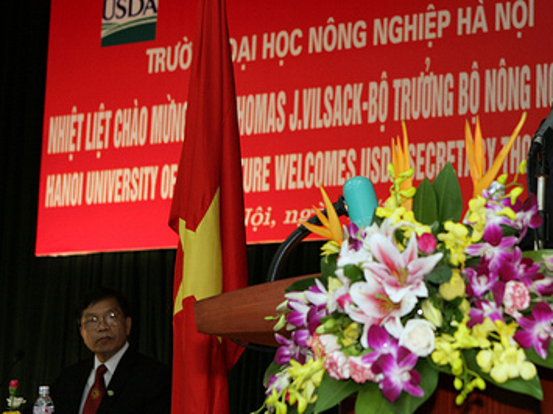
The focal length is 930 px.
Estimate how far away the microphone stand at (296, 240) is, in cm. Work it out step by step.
Edge pixels: (266, 275), (345, 203)
Real size ≈ 17.7 cm
Apparent size = √((345 - 266)² + (275 - 203)²) = 107 px
Depth = focal length × real size / apparent size = 930 × 17.7 / 107 = 153.8 cm
